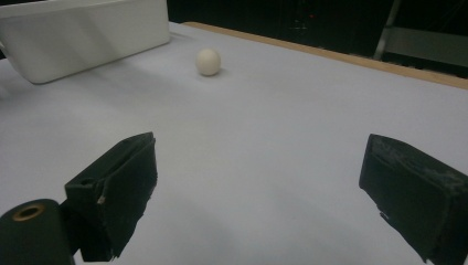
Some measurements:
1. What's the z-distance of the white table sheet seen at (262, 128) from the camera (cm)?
26.9 centimeters
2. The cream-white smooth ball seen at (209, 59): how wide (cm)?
3.7 centimeters
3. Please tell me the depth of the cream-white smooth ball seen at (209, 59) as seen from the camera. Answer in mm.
355 millimeters
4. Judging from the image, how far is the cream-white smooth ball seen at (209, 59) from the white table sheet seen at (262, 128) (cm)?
15.1 centimeters
